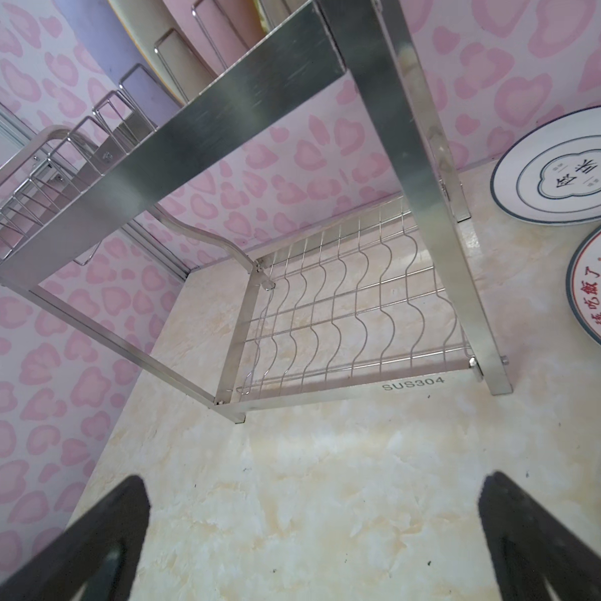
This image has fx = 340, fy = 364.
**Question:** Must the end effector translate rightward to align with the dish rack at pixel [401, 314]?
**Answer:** Yes

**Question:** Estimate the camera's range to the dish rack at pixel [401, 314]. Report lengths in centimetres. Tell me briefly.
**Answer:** It's about 47.9 cm away.

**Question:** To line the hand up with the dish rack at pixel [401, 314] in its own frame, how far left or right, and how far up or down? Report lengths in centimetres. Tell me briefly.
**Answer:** It's 13.5 cm to the right and 14.3 cm down.

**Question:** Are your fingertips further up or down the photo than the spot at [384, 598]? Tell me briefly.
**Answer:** The fingertips are further up in the photo.

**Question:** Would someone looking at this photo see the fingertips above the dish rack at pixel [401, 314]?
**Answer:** No.

